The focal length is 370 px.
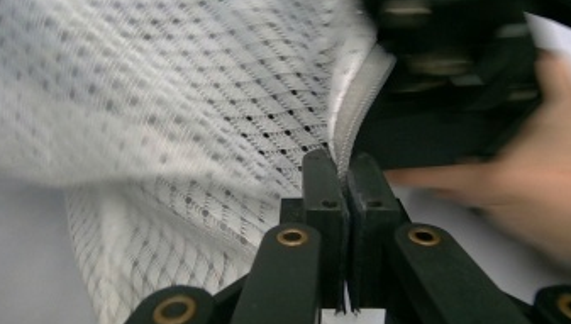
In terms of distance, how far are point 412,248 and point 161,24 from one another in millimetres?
125

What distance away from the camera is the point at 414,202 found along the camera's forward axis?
20.2cm

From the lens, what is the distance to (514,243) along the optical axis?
191 mm

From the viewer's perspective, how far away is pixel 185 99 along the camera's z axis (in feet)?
0.441

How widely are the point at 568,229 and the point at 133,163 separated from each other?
17.4 centimetres

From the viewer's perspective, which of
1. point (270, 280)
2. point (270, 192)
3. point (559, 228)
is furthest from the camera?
point (559, 228)

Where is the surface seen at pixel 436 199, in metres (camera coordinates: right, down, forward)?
(0.085, 0.021, 0.204)

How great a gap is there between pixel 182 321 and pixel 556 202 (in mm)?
153

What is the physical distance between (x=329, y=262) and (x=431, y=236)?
21 mm

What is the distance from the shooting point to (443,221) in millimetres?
196

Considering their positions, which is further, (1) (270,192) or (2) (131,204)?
(2) (131,204)

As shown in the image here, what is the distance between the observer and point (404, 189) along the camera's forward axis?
20.5cm

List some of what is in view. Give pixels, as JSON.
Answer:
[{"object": "white mesh bag", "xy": [192, 107]}]

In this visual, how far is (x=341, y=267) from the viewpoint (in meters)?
0.079

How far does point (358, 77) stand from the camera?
10.7 centimetres

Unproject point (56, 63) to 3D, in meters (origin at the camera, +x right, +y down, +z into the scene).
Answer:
(-0.082, -0.035, 0.133)

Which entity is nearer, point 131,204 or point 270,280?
point 270,280

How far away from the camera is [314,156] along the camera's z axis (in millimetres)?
101
